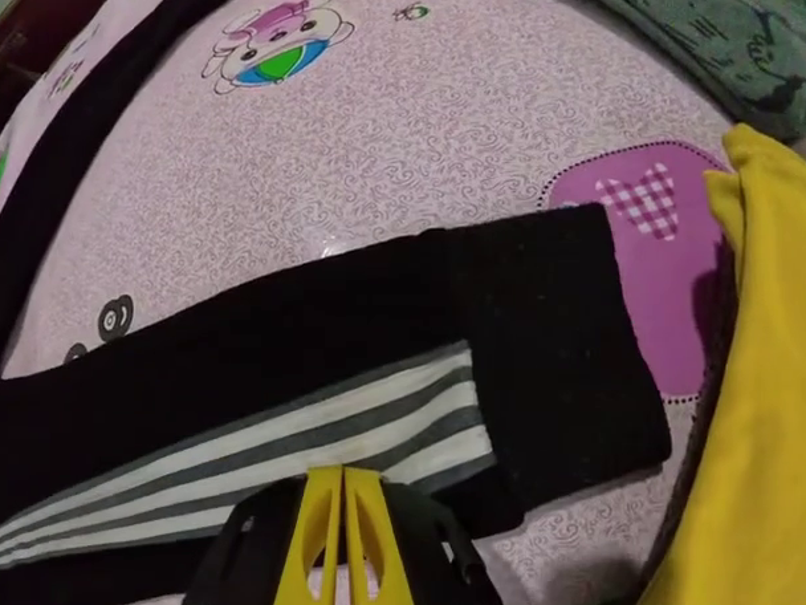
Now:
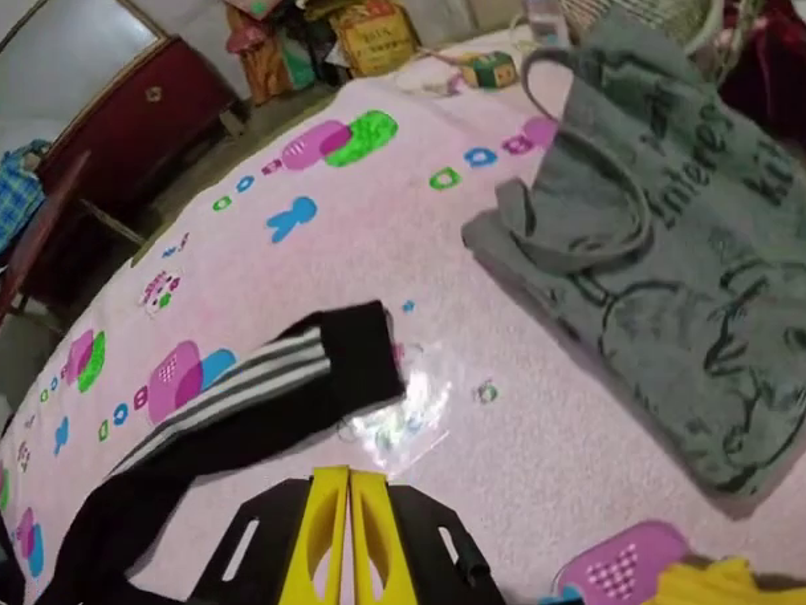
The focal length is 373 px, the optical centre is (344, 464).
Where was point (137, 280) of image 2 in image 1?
[45, 83]
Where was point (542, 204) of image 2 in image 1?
out of view
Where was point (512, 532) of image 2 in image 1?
[460, 133]
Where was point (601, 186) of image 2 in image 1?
out of view
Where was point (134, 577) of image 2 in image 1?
[9, 371]
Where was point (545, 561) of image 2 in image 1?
[522, 169]
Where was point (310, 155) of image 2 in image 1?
out of view
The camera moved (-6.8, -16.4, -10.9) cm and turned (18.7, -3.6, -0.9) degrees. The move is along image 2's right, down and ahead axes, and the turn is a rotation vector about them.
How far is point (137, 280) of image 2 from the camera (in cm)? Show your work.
In image 1: (45, 83)
Lens distortion: too large to triangulate
Estimated depth ≈ 62.5 cm
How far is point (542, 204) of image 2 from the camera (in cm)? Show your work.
In image 1: out of view, so can't triangulate
Estimated depth ≈ 28.2 cm
